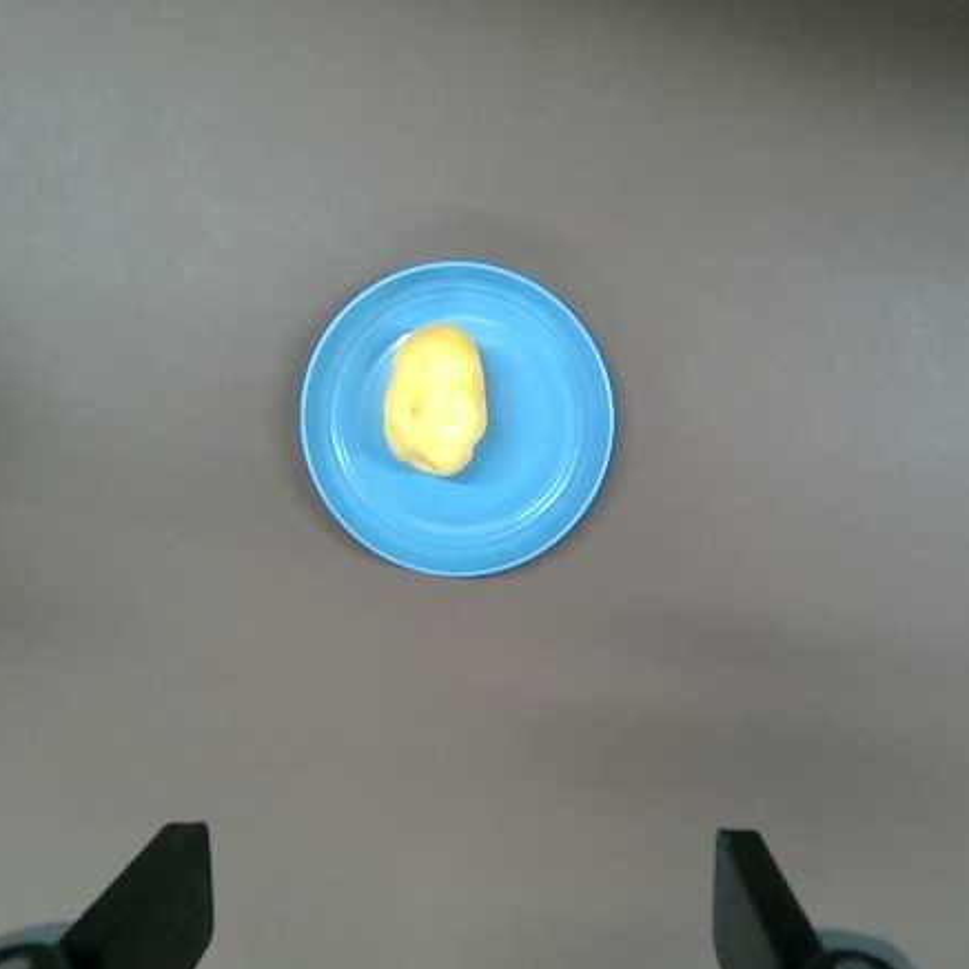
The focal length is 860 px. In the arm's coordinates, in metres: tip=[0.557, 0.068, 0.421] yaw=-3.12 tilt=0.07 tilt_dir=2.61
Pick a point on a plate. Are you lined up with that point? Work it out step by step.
Plate: at (480, 522)
Going straight down, the gripper lands at: (467, 533)
Offset right in the image ≈ 0.008 m
Offset up in the image ≈ 0.007 m
Image right, in the arm's axes = (cos(yaw), sin(yaw)) = (cos(-3.12), sin(-3.12)) = (-1.000, -0.022)
Image up, in the arm's axes = (-sin(yaw), cos(yaw)) = (0.022, -1.000)
Move = offset right × image right + offset up × image up = 0.008 × (-1.000, -0.022) + 0.007 × (0.022, -1.000) = (-0.008, -0.007) m
New position = tip + move = (0.557, 0.068) + (-0.008, -0.007) = (0.549, 0.061) m
Distance to move = √((-0.008)² + (-0.007)²) = 0.011 m
Lined up (within 0.02 m)? 0.011 < 0.02, so yes
